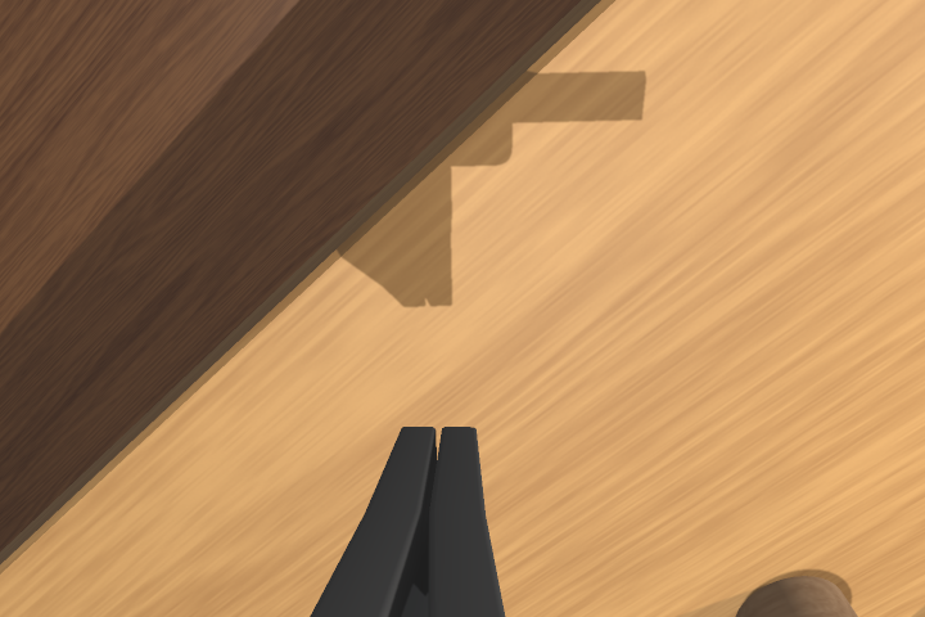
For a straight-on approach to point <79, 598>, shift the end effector 13.3 cm to the left and 10.1 cm down.
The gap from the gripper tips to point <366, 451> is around 8.8 cm.
